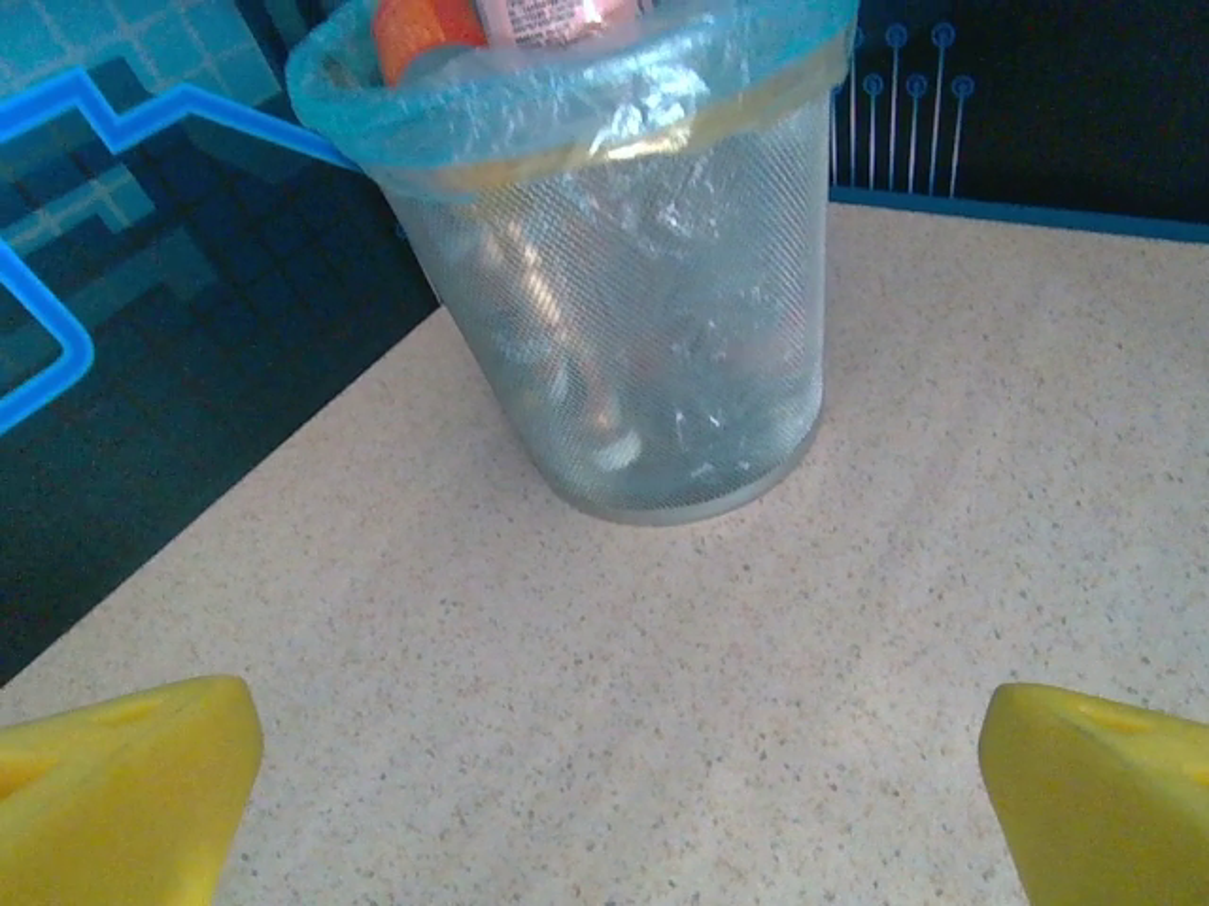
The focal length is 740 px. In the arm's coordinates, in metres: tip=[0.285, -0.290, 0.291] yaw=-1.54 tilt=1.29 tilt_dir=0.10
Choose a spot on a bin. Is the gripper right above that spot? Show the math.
Bin: pixel (607, 199)
Going straight down, the gripper lands: below the image
Gap right in the image ≈ -0.014 m
Gap up in the image ≈ 0.247 m
Image right, in the arm's axes = (cos(yaw), sin(yaw)) = (cos(-1.54), sin(-1.54)) = (0.031, -1.000)
Image up, in the arm's axes = (-sin(yaw), cos(yaw)) = (1.000, 0.031)
Move = gap right × image right + gap up × image up = -0.014 × (0.031, -1.000) + 0.247 × (1.000, 0.031) = (0.247, 0.022) m
Goal = tip + move = (0.285, -0.290) + (0.247, 0.022) = (0.532, -0.268) m
Length of the move = √(0.247² + 0.022²) = 0.248 m
Lined up (within 0.02 m)? 0.248 ≥ 0.02, so no
